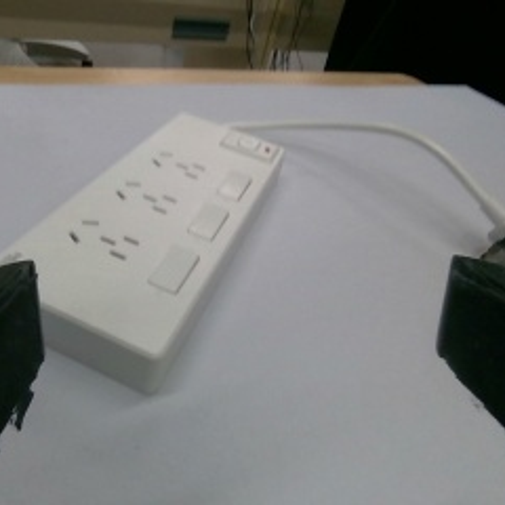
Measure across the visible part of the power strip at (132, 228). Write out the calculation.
Real size ≈ 8.6 cm
Edges: (75, 196), (218, 277)
Apparent size = √((218 - 75)² + (277 - 196)²) = 164 px
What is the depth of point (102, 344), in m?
0.180
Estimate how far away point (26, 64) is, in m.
1.752
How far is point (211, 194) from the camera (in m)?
0.266
